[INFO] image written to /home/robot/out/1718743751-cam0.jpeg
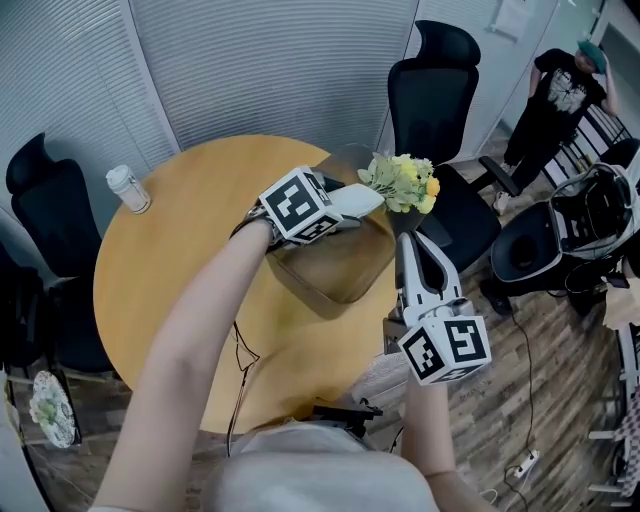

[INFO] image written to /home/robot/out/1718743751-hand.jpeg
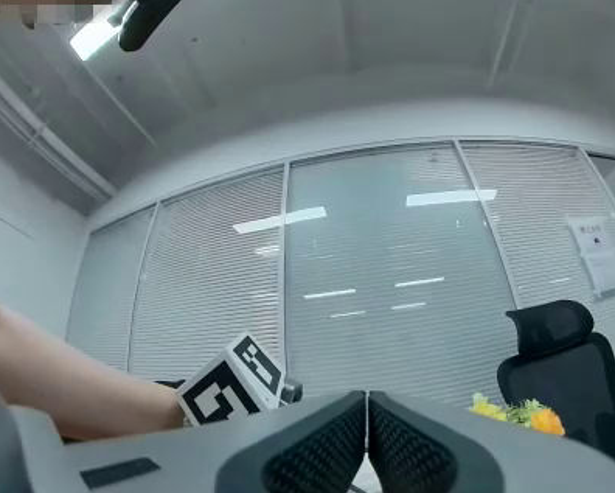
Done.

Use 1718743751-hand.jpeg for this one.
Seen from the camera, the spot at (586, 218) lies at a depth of 759 mm.
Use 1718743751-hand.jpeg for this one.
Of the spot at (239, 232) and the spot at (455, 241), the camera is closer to the spot at (455, 241).
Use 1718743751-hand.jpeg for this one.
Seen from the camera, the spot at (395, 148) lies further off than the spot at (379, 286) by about 368 mm.
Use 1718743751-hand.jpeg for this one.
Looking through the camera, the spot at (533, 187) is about 964 mm away.
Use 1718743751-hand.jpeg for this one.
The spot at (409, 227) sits 1087 mm from the camera.
